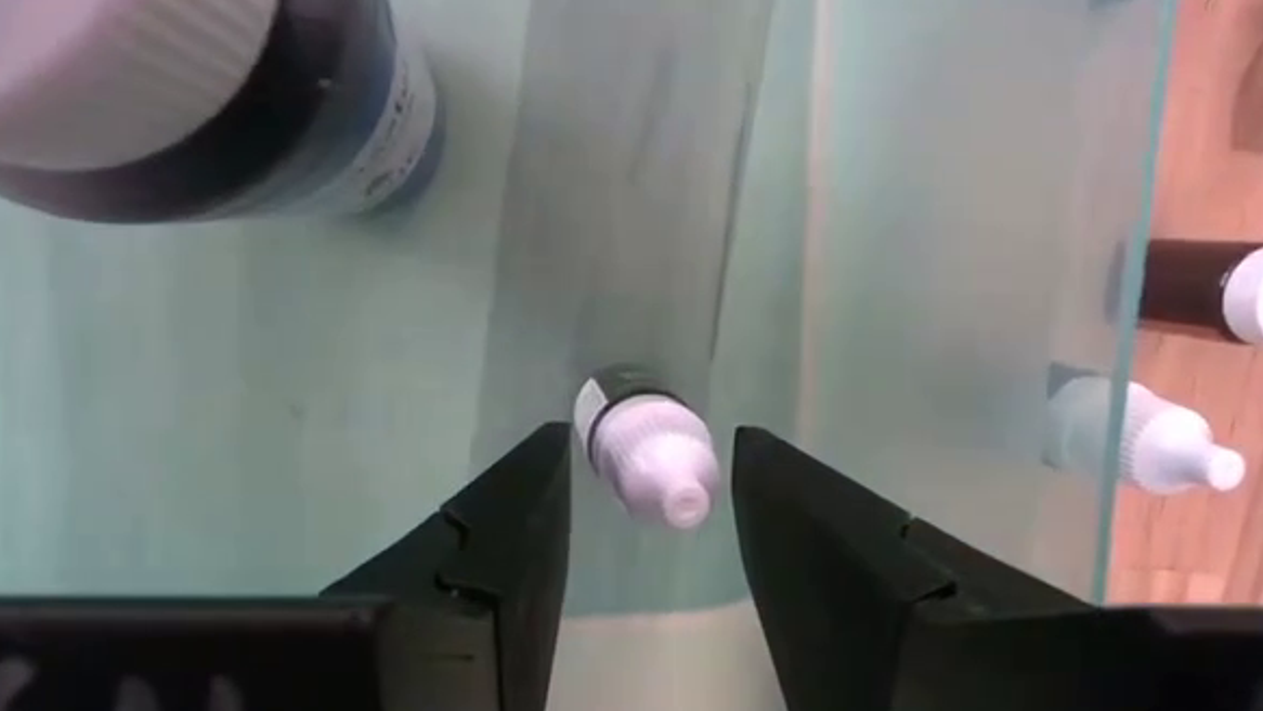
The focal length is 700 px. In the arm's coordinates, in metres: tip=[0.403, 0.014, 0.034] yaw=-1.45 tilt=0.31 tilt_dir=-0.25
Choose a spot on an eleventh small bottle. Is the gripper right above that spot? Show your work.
Eleventh small bottle: at (640, 441)
Where the gripper would land: (666, 462)
Error right in the image ≈ -0.007 m
Error up in the image ≈ 0.007 m
Image right, in the arm's axes = (cos(yaw), sin(yaw)) = (cos(-1.45), sin(-1.45)) = (0.121, -0.993)
Image up, in the arm's axes = (-sin(yaw), cos(yaw)) = (0.993, 0.121)
Move = error right · image right + error up · image up = -0.007 · (0.121, -0.993) + 0.007 · (0.993, 0.121) = (0.006, 0.008) m
Goal = tip + move = (0.403, 0.014) + (0.006, 0.008) = (0.409, 0.022) m
Length of the move = √(0.006² + 0.008²) = 0.010 m
Lined up (within 0.02 m)? 0.010 < 0.02, so yes
